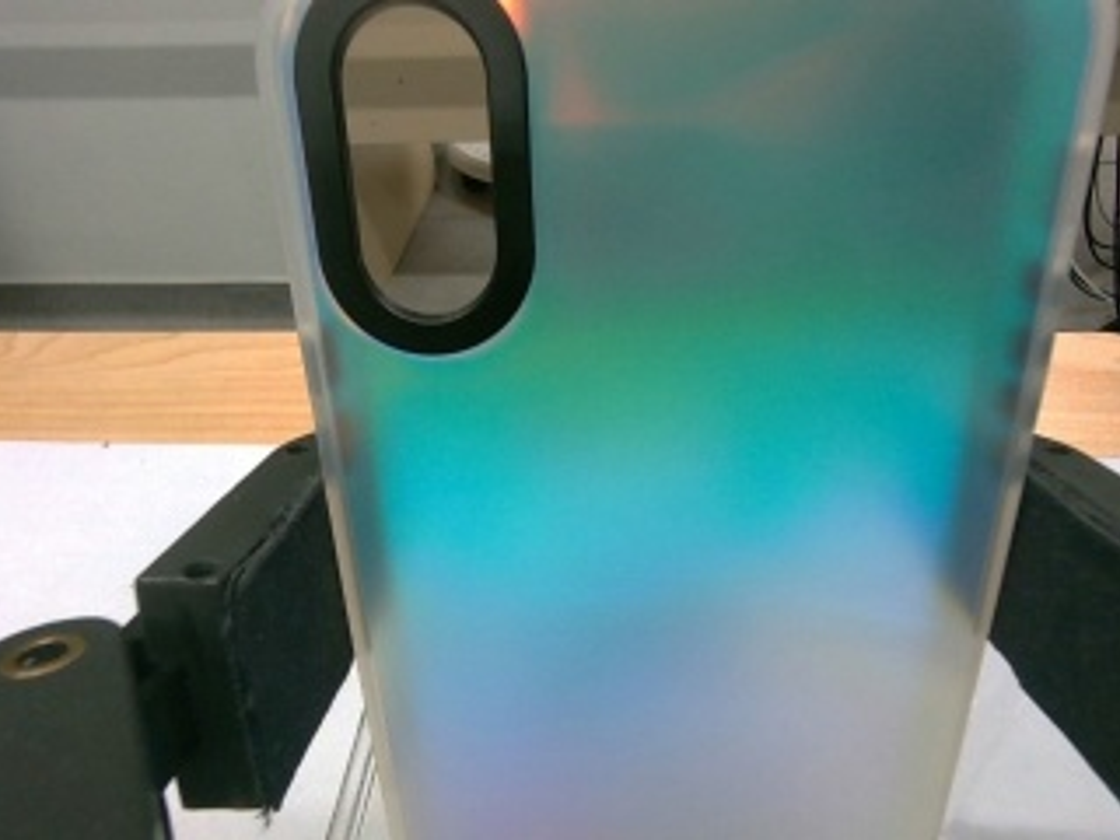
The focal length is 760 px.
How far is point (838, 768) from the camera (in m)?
0.084
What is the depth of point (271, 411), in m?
0.296
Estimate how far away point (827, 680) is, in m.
0.080
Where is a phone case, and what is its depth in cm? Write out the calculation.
Position in the image: (677, 463)
Edges: (320, 420), (1030, 420)
Size in pixels = 1030 − 320 = 710 px
True size ≈ 6.4 cm
Distance from the camera = focal length × true size ÷ size in pixels = 760 × 6.4 ÷ 710 = 6.9 cm
